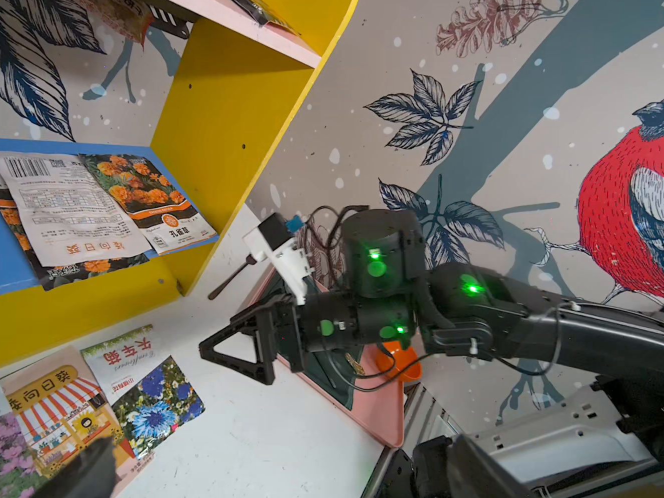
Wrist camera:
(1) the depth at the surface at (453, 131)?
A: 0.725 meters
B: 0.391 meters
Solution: A
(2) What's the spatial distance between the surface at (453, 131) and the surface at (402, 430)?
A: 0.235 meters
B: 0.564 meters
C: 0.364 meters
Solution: B
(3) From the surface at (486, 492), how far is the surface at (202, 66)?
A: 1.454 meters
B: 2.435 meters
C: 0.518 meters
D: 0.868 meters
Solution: C
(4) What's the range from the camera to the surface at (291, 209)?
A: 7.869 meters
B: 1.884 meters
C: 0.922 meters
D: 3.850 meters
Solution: C
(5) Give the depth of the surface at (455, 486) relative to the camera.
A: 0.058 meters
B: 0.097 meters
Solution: B
